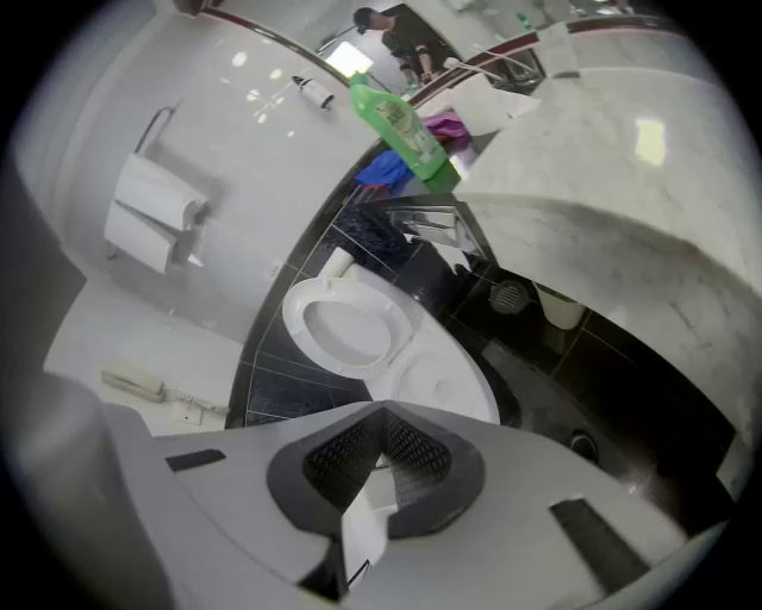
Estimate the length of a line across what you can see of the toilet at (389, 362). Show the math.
True size ≈ 42.5 cm
Edges: (369, 391), (426, 310)
Size in the image = sqrt((426 - 369)^2 + (391 - 310)^2) = 99 px
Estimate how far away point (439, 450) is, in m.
0.061
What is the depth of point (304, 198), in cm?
57.8
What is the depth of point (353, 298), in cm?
55.5
